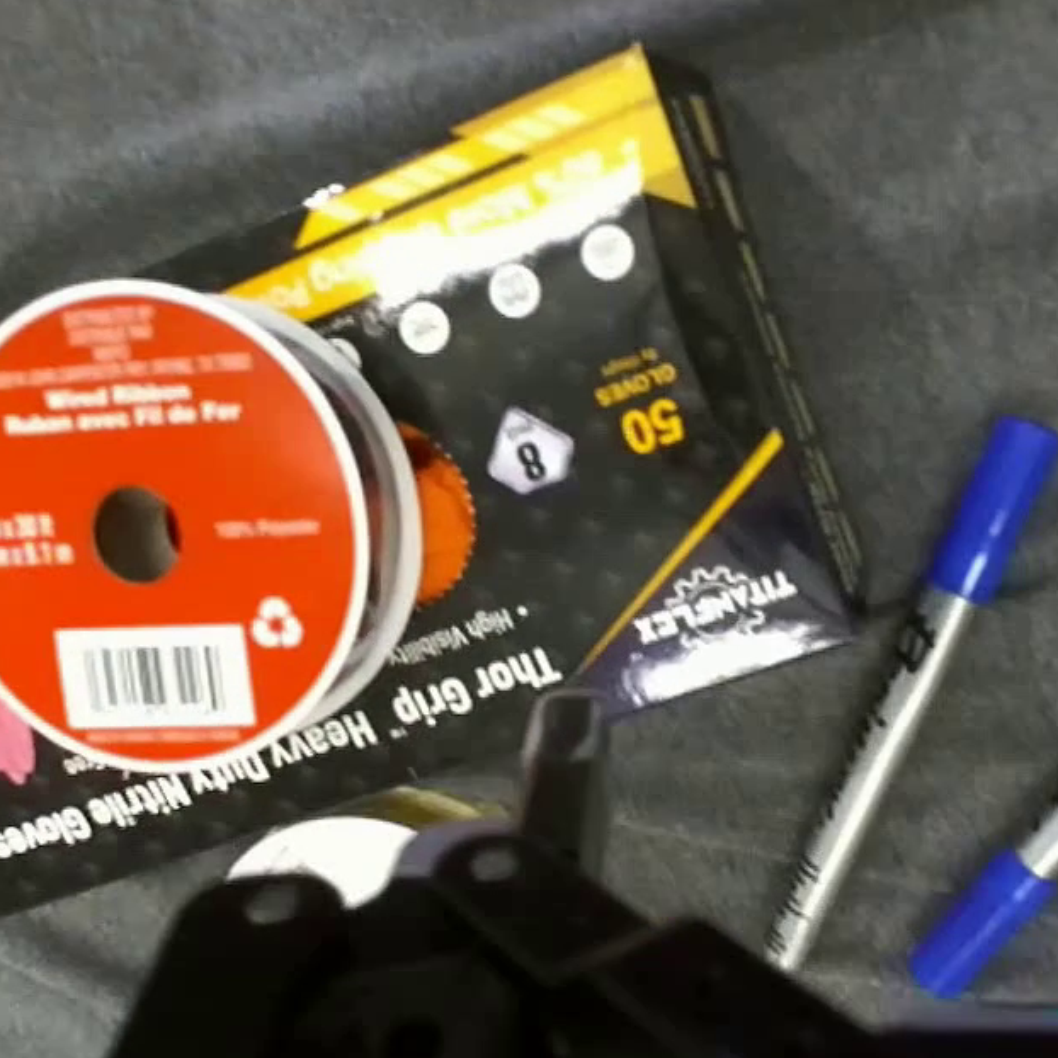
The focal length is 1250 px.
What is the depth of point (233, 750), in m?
0.262
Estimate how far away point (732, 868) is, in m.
0.354
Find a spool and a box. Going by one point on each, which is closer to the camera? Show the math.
Spool: pixel (216, 453), depth ~ 24.7 cm
Box: pixel (693, 502), depth ~ 27.2 cm
Depths: 24.7 < 27.2
Closer to the camera: spool
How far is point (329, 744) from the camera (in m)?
0.298
